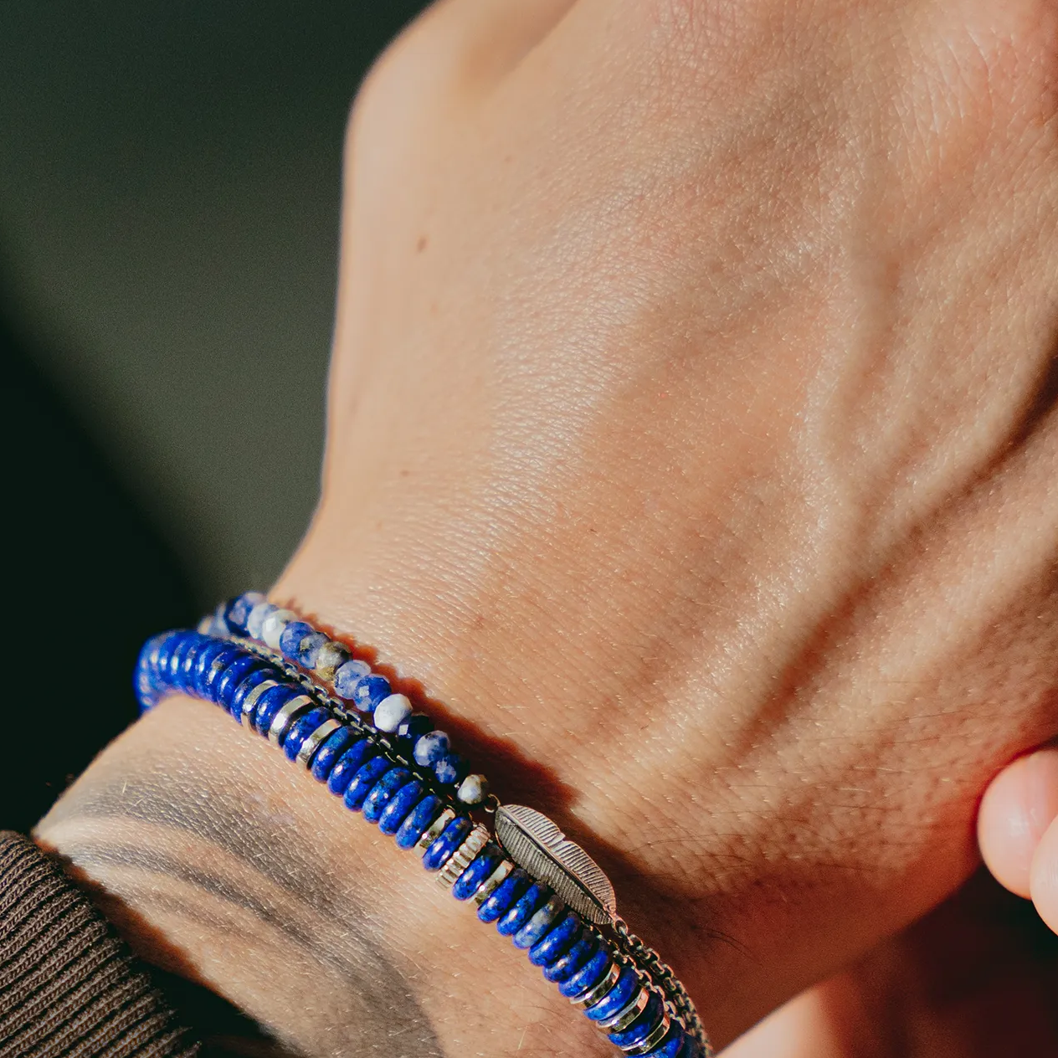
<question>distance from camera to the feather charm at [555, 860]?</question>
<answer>Estimated at 17.7 centimetres.</answer>
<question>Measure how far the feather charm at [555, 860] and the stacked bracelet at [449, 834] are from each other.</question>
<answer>My estimate is 1.0 centimetres.</answer>
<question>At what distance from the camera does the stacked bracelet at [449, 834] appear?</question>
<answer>The depth is 17.7 centimetres.</answer>
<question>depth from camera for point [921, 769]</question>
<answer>Somewhere near 19.5 centimetres.</answer>
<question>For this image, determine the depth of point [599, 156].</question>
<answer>19.6 centimetres from the camera.</answer>
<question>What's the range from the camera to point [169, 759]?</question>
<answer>It's roughly 19.3 centimetres from the lens.</answer>
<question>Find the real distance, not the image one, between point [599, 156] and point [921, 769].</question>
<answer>I get 7.2 centimetres.</answer>
